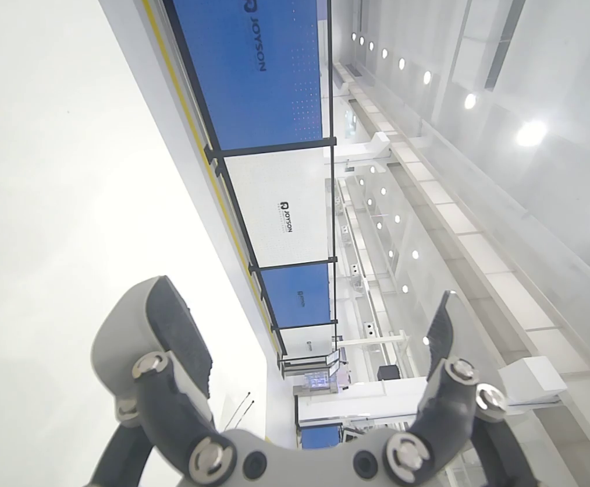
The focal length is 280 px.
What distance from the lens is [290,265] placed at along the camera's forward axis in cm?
286.0

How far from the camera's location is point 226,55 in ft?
6.70

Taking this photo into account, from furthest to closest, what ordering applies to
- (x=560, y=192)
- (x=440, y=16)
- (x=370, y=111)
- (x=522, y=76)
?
1. (x=370, y=111)
2. (x=440, y=16)
3. (x=522, y=76)
4. (x=560, y=192)

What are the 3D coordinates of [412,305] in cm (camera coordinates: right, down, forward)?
(250.1, 131.8, 527.3)

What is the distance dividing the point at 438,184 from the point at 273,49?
13.093ft

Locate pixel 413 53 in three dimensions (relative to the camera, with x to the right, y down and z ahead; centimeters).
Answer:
(218.6, -344.0, 514.4)

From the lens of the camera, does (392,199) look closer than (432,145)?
No

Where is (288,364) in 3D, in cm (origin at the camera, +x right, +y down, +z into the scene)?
(-11.1, 198.2, 405.6)

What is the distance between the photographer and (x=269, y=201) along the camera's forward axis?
2.42 m

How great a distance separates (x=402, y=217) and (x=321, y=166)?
13.761 feet

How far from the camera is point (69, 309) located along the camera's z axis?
0.766 ft

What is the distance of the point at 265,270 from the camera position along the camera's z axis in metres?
2.90

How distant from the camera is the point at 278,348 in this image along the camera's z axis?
384.3 centimetres

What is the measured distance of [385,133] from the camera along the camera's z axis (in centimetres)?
591.9

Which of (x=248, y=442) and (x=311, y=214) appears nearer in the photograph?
(x=248, y=442)

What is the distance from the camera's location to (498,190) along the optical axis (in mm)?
3569

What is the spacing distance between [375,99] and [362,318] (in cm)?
527.5

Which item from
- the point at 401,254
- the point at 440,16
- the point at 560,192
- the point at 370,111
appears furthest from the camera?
the point at 370,111

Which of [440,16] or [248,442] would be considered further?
[440,16]

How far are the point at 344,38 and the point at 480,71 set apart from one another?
14.948 feet

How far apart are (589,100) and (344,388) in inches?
183.65

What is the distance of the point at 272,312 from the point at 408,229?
378.2 cm

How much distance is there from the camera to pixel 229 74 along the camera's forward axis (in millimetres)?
2102
